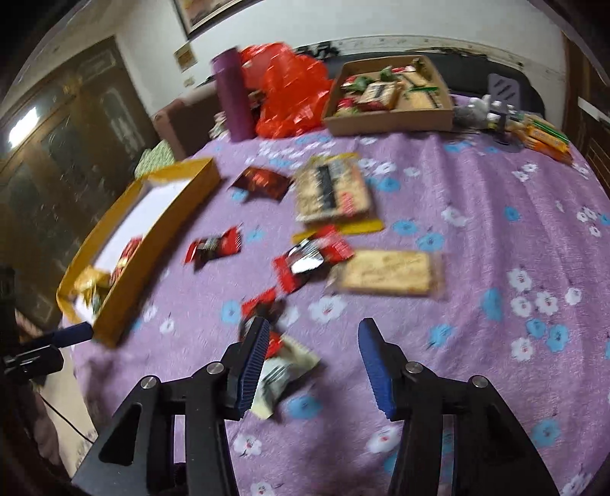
depth from camera for the brown cardboard box at column 388, row 118
27.6 centimetres
For this image, determine the depth of the red plastic bag at column 289, row 88.
34.2 centimetres
What distance is the yellow tray at column 160, row 237 from the camera at?
24.9 centimetres
The biscuit pack at column 385, row 273 closer than 10 centimetres to the lens? Return a boolean.
false
How far is the red plastic bag at column 289, row 88 away from the brown cardboard box at column 388, row 118?
19.9 centimetres
